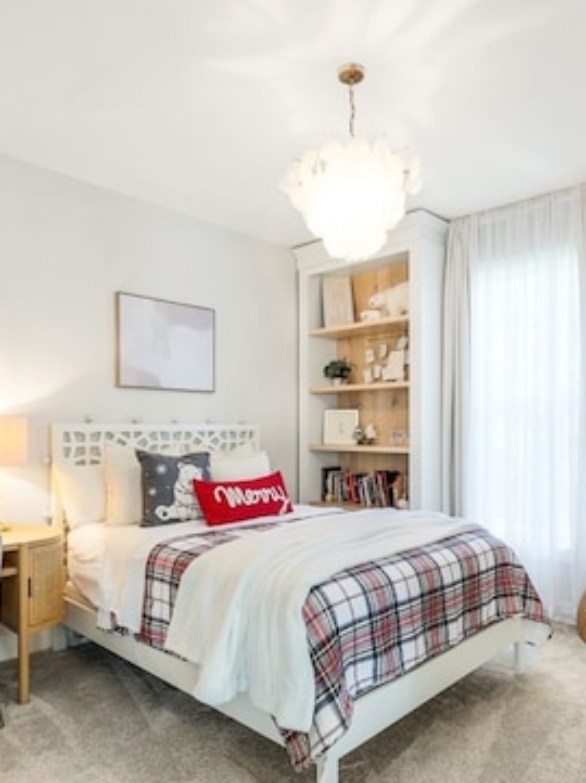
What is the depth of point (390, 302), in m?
4.49
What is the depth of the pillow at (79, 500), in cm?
339.1
